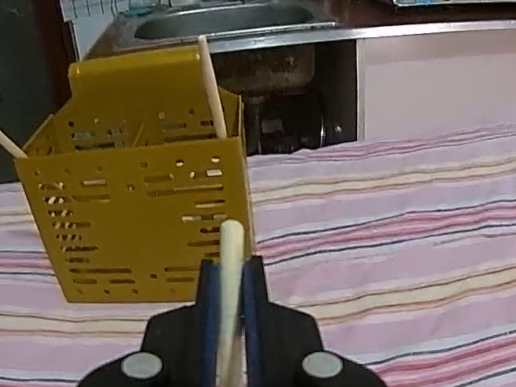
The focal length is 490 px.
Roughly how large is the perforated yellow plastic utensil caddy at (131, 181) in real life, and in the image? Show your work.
Real span ~ 18.4 cm
Edges: (121, 55), (142, 301)
Apparent span = sqrt((142 - 121)**2 + (301 - 55)**2) = 247 px
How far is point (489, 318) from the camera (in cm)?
27.9
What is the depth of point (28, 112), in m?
1.689
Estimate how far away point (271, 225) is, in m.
0.411
